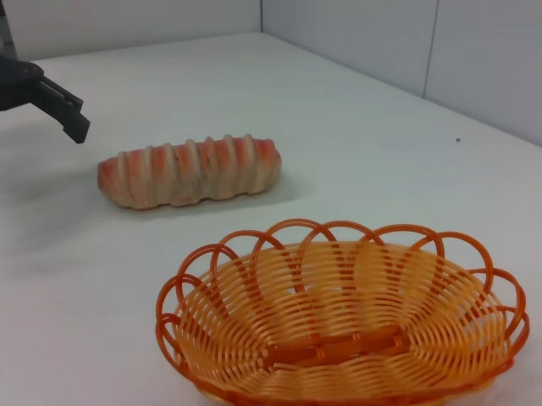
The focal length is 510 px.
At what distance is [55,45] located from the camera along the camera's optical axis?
2.623 feet

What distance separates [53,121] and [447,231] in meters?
0.436

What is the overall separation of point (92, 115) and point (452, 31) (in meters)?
0.408

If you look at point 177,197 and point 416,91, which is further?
point 416,91

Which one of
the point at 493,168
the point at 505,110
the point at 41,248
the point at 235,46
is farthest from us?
the point at 235,46

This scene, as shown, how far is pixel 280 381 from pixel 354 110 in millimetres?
402

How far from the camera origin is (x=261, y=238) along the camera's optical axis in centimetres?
32.7

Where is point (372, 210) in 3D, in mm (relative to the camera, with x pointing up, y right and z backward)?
(-5, 74, -399)

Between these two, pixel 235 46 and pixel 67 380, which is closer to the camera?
pixel 67 380

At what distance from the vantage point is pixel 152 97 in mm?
640

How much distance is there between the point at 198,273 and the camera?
0.329m

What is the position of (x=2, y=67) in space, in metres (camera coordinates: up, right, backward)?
(0.096, -0.192, -0.362)

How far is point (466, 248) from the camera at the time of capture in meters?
0.354

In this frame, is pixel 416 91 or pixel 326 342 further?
pixel 416 91

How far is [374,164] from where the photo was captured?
46.9 centimetres

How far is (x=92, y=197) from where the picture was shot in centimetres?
42.3

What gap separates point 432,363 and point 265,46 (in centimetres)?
69.5

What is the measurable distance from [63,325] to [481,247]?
0.870 feet

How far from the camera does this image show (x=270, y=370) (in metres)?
0.259

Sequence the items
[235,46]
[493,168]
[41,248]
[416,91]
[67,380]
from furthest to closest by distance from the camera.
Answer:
[235,46], [416,91], [493,168], [41,248], [67,380]

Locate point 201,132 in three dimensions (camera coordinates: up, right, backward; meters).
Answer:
(0.076, -0.080, -0.542)

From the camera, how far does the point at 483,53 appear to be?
0.526m

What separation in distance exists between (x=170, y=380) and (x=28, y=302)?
11.4 centimetres
